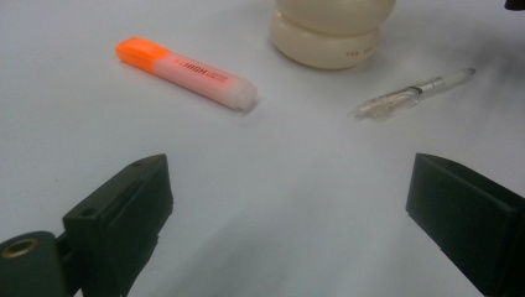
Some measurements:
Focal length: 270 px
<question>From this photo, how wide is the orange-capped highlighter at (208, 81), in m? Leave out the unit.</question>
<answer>0.022</answer>
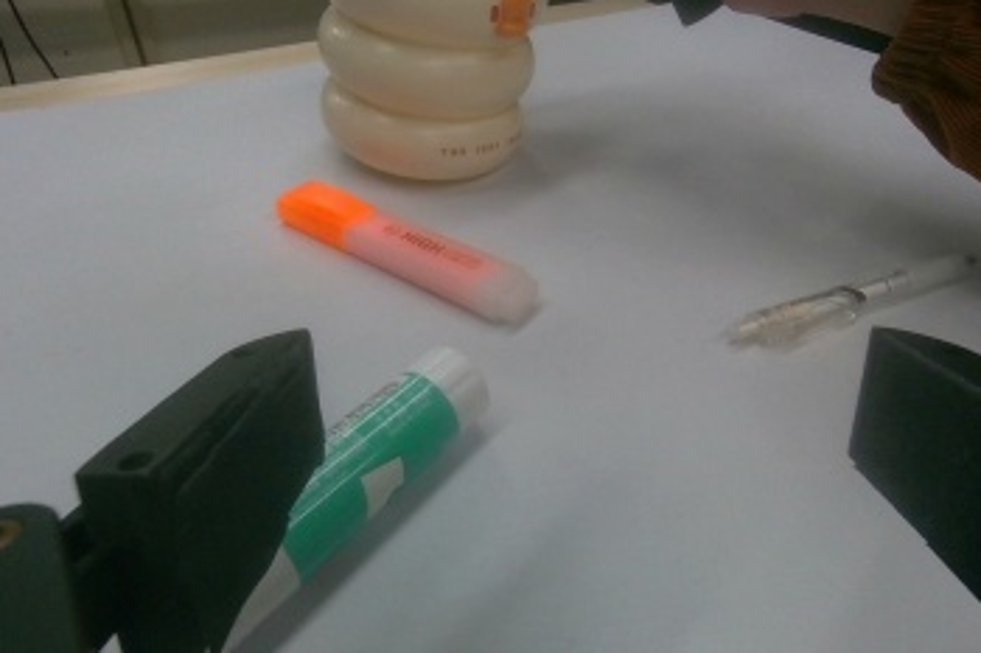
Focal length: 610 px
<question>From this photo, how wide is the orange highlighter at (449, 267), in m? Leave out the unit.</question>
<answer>0.022</answer>
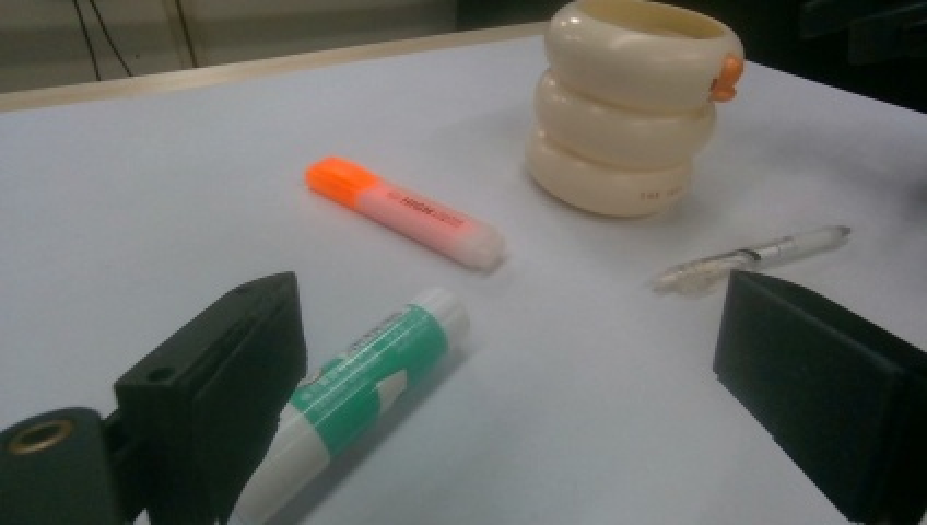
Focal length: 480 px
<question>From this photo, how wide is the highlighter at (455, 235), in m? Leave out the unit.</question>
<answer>0.023</answer>
